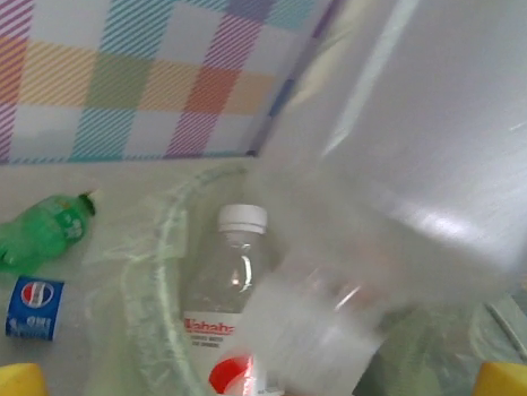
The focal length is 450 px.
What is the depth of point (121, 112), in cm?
67.3
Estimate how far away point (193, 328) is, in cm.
26.8
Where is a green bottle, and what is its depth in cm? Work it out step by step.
Location: (17, 246)
Opposite edges: (25, 211), (51, 259)
Size in the image = sqrt((51 - 25)**2 + (259 - 211)**2) = 55 px
Actual size ~ 5.8 cm
Distance from the camera = focal length * actual size / size in the image = 450 * 5.8 / 55 = 47.5 cm
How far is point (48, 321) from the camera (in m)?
0.403
